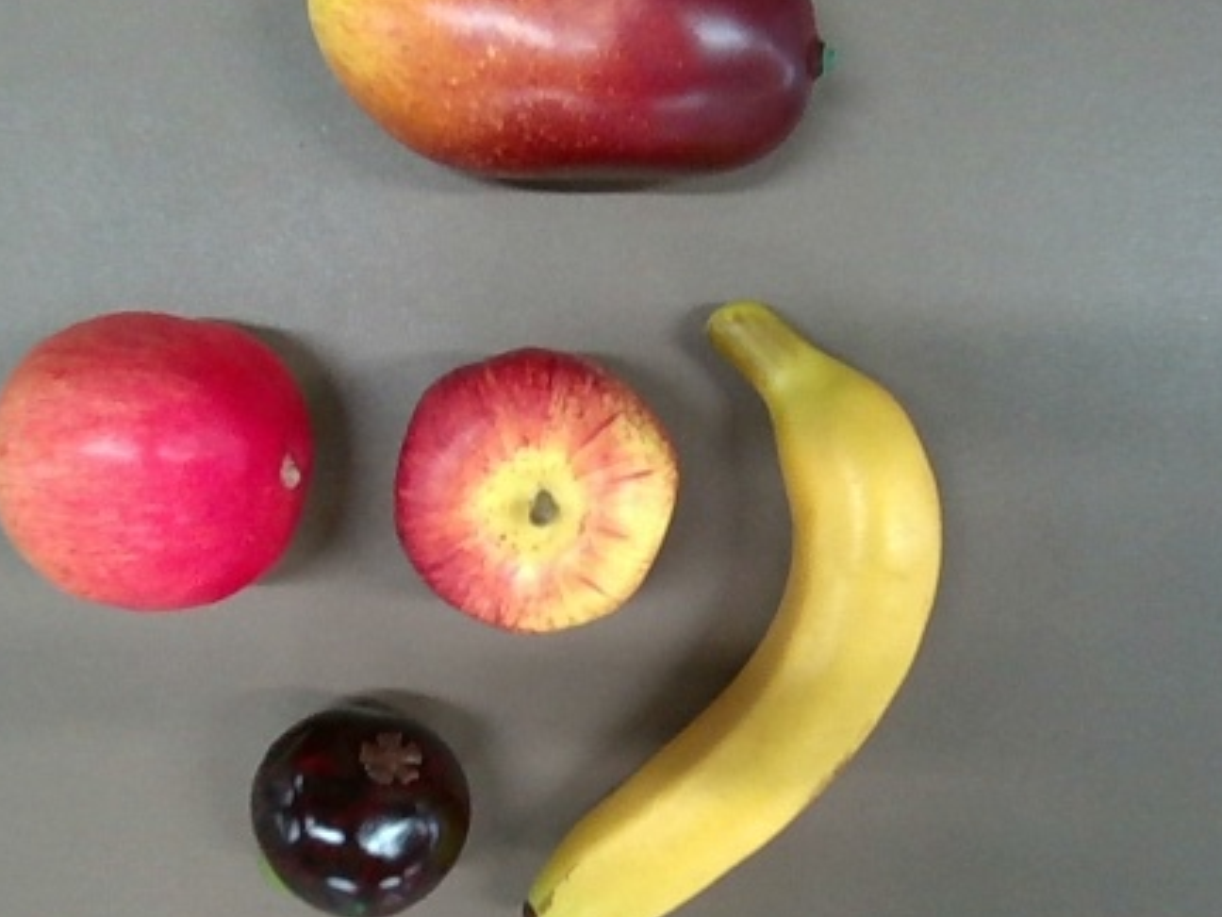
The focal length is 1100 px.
If the photo were rotated 90 degrees counterclockwise, would the bright red fruit near (148, 445) appear above or below the apple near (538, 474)? -> Below
A pointer held at the apple should indicate the bright red fruit near (148, 445). Which way in the image does it aim horizontally, right or left? -> Left
Which would survive longer if the image were gradually cropped from the left: the banana or the dark fruit near (363, 805)? -> The banana
Starting your eye at the banana in the image and moving it to the dark fruit near (363, 805), does your gaze move right or left? -> Left
If this photo were turned upside down, which would then appear higher in it: the apple or the dark fruit near (363, 805)? -> The dark fruit
Moving your eyes downward from the top of the picture, which do you hit first: the apple or the dark fruit near (363, 805)? -> The apple
